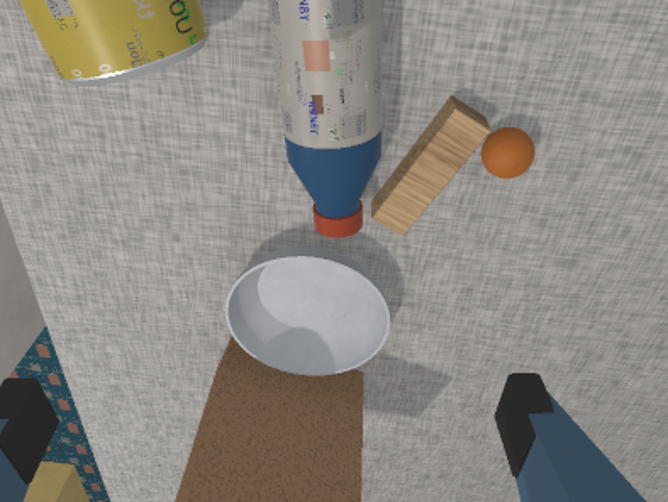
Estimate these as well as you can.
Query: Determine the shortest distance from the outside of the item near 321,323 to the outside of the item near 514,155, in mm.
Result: 100
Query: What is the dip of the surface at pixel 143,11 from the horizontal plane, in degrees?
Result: 42
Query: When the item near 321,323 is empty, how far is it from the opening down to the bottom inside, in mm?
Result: 30
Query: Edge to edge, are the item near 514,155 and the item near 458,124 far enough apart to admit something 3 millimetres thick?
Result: yep
